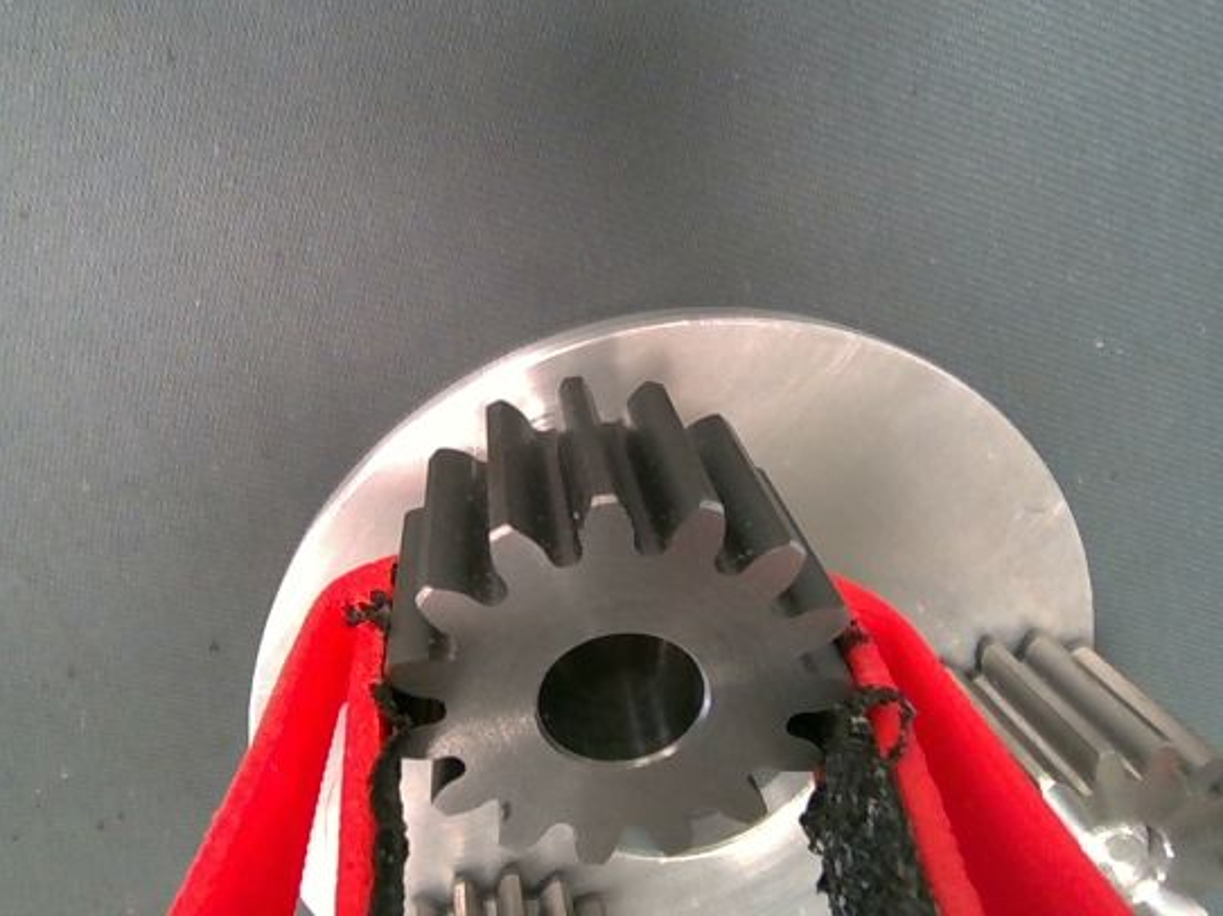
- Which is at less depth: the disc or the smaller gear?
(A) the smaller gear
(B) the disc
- (A) the smaller gear
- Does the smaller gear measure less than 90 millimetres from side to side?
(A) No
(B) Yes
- (B) Yes
